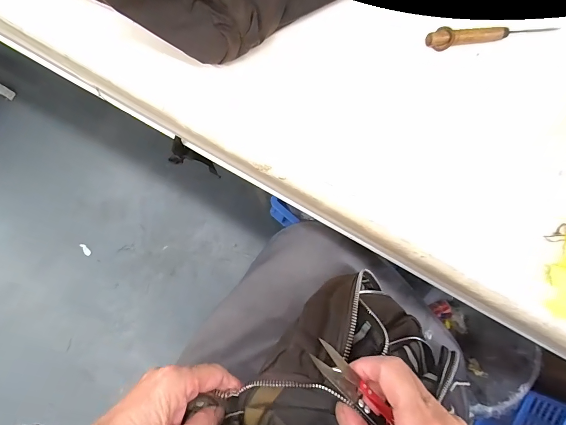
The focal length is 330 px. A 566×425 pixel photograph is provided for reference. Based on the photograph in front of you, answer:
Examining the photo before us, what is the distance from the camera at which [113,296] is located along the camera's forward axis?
2.854ft

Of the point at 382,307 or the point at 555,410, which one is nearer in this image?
the point at 382,307

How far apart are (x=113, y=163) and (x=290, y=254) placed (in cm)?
81.2

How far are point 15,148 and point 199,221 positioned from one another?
62.3 centimetres

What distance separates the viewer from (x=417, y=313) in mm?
491

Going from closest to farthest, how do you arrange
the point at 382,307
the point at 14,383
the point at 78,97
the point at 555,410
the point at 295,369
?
the point at 295,369
the point at 382,307
the point at 555,410
the point at 14,383
the point at 78,97

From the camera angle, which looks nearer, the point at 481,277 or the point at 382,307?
the point at 481,277

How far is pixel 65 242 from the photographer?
35.66 inches

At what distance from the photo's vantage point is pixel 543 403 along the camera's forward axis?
2.040ft

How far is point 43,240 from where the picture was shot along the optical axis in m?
0.910

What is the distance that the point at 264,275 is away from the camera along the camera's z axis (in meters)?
0.376

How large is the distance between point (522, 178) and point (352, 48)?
18.1cm

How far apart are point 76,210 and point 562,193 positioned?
1.062m

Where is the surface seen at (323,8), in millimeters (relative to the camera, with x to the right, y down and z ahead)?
(35, -182, 299)

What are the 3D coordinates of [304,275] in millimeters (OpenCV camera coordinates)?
(23, 69, 364)

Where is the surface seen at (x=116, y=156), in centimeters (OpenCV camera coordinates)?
(-50.7, -16.9, 96.8)

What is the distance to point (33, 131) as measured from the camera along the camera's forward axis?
96.8 centimetres

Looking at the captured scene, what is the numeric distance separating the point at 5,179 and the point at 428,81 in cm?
117.5

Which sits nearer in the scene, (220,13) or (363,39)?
(220,13)

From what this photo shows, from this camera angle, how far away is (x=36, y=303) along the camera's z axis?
0.855m

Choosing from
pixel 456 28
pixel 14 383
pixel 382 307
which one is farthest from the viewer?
pixel 14 383

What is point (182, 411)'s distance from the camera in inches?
8.57

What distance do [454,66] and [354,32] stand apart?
0.094m
